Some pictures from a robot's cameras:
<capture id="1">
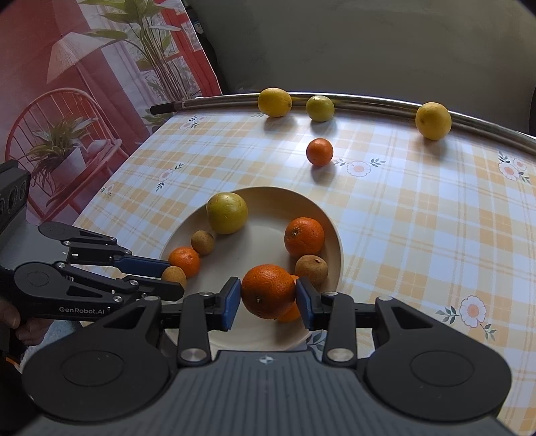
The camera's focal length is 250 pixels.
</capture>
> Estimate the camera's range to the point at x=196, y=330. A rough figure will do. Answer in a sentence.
The point at x=196, y=330 sits 3 inches from the camera.
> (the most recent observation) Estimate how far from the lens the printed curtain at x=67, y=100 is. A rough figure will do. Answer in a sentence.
Along the camera's viewing axis, the printed curtain at x=67, y=100 is 22 inches out.
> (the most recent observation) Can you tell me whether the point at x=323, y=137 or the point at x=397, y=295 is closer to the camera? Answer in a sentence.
In the comparison between the point at x=323, y=137 and the point at x=397, y=295, the closer to the camera is the point at x=397, y=295.
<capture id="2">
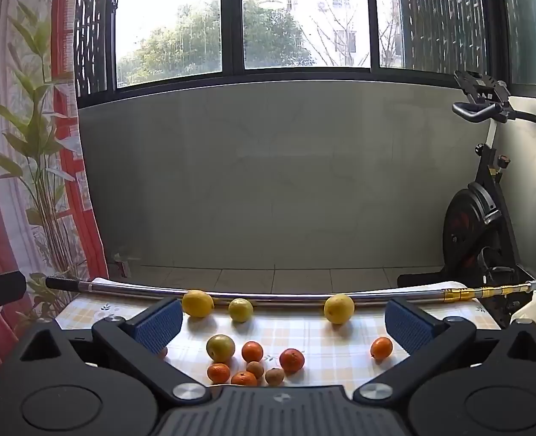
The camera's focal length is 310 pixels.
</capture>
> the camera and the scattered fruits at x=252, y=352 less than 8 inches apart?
No
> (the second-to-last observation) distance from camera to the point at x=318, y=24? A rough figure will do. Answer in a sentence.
The point at x=318, y=24 sits 40 inches from the camera.
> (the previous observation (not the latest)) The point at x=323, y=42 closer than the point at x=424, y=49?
No
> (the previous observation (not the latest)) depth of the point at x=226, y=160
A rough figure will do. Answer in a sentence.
Looking through the camera, the point at x=226, y=160 is about 15 inches away.
